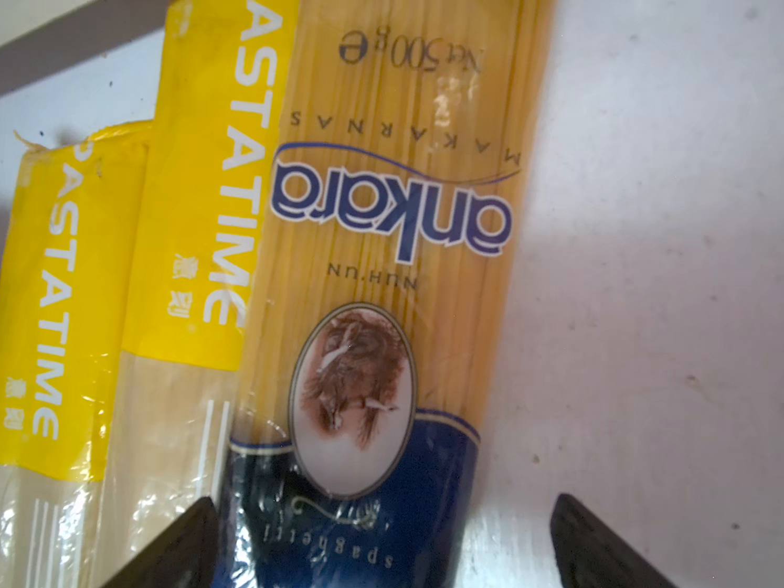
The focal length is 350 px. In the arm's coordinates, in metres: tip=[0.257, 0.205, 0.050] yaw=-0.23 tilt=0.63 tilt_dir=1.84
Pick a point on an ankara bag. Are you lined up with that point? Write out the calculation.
Ankara bag: at (374, 327)
Where the gripper would land, going straight down: (387, 495)
Gap right in the image ≈ -0.003 m
Gap up in the image ≈ 0.048 m
Image right, in the arm's axes = (cos(yaw), sin(yaw)) = (cos(-0.23), sin(-0.23)) = (0.974, -0.228)
Image up, in the arm's axes = (-sin(yaw), cos(yaw)) = (0.228, 0.974)
Move = gap right · image right + gap up · image up = -0.003 · (0.974, -0.228) + 0.048 · (0.228, 0.974) = (0.008, 0.047) m
Goal = tip + move = (0.257, 0.205) + (0.008, 0.047) = (0.265, 0.252) m
Length of the move = √(0.008² + 0.047²) = 0.048 m
Lined up (within 0.02 m)? 0.048 ≥ 0.02, so no
